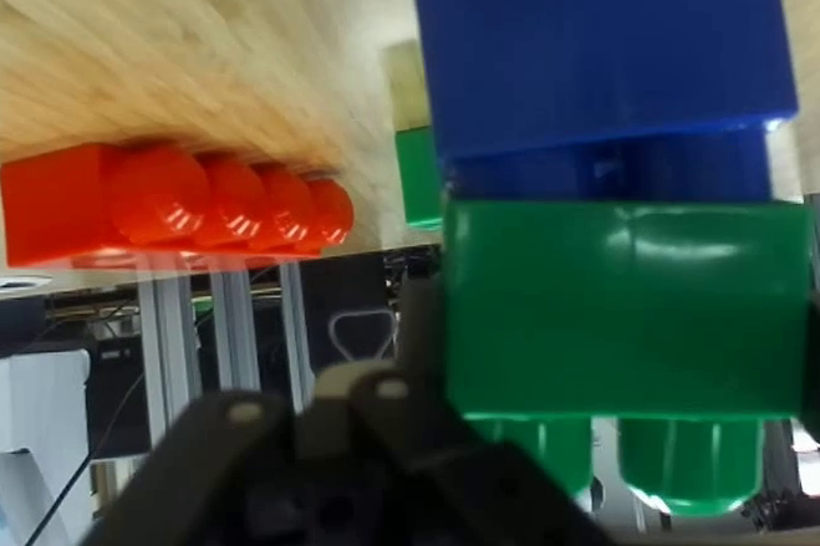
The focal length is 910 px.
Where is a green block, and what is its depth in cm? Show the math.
Pixel: (666, 333)
Edges: (447, 309), (806, 312)
Span in pixels = √((806 - 447)² + (312 - 309)²) = 359 px
Real span ≈ 5.9 cm
Distance from the camera = focal length × real span / span in pixels = 910 × 5.9 / 359 = 15.0 cm
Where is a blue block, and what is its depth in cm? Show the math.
Pixel: (605, 29)
Edges: (425, 60), (781, 13)
Span in pixels = √((781 - 425)² + (60 - 13)²) = 359 px
Real span ≈ 6.2 cm
Distance from the camera = focal length × real span / span in pixels = 910 × 6.2 / 359 = 15.7 cm
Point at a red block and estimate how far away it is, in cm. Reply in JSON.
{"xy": [112, 209], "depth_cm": 26.3}
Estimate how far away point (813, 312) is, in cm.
15.5
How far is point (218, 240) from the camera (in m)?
0.300
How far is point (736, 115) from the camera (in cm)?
15.5
